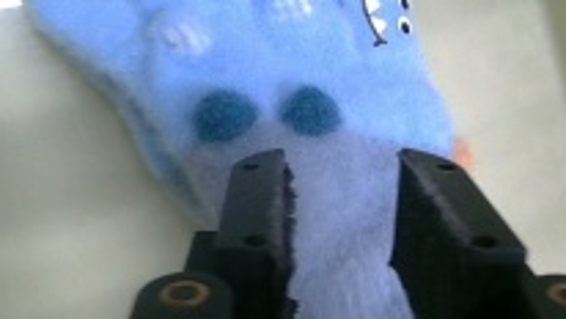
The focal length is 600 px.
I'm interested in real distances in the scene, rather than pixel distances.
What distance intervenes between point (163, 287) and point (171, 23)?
0.081 meters

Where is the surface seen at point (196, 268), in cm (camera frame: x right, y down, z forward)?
(-1.1, 1.4, 7.9)

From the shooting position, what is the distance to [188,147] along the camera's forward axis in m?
0.127

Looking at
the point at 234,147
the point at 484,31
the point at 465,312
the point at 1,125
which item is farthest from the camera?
the point at 484,31

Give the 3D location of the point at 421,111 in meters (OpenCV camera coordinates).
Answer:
(0.034, -0.012, 0.148)

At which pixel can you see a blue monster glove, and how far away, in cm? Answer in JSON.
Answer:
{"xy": [273, 92], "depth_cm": 13.7}

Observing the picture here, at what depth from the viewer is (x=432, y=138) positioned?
146 mm

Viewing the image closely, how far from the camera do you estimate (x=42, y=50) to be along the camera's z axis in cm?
14.8

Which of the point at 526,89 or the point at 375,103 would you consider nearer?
the point at 375,103

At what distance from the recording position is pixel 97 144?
0.151 metres

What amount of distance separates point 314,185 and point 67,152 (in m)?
0.064

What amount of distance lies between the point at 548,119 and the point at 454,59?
0.039m

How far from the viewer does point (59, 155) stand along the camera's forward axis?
0.148 m

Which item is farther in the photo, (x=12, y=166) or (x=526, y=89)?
(x=526, y=89)

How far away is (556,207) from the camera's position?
0.635 ft

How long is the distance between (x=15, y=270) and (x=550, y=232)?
6.28 inches

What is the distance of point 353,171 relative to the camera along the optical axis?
5.12 inches

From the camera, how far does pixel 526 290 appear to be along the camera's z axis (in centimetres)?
7.1
